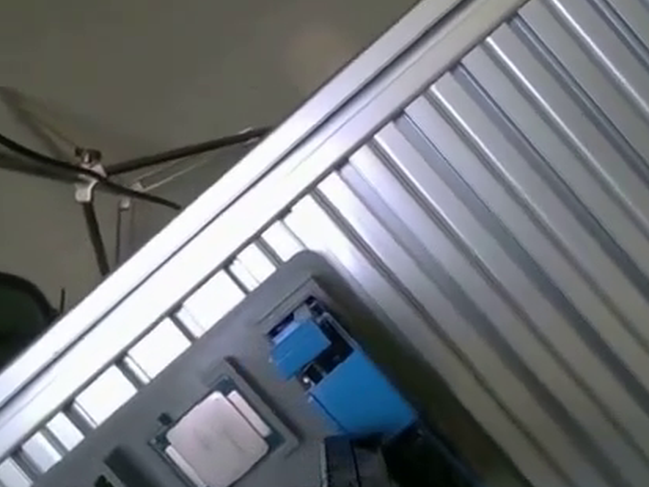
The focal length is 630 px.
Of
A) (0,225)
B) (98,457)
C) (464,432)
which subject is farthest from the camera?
(0,225)

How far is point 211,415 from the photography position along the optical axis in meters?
0.314

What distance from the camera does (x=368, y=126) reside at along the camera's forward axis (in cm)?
34.3

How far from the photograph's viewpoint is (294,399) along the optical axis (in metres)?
0.327

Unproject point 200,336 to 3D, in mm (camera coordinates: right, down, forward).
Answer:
(-67, 51, 332)

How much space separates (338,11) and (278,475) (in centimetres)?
100.3

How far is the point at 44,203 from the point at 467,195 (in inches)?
38.76

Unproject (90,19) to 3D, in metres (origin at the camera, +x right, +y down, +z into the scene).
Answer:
(-0.435, -0.416, 1.150)

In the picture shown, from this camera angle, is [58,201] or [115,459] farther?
[58,201]

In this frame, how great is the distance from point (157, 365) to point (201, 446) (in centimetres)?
5.2

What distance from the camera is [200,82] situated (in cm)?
114.8

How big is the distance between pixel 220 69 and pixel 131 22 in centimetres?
19.0

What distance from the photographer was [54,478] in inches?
12.73

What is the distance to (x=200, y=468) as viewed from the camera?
0.314 m

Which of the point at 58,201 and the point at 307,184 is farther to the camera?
the point at 58,201

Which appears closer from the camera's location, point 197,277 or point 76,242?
point 197,277

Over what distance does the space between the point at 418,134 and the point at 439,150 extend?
1.4 centimetres

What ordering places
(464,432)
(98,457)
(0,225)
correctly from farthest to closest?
(0,225)
(464,432)
(98,457)

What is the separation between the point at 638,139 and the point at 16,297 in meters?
1.029

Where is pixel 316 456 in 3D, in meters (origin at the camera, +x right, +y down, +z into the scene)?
(-0.004, 0.113, 0.326)

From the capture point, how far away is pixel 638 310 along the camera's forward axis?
1.124 ft

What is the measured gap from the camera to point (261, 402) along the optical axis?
320 mm

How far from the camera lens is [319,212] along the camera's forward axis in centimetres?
34.1
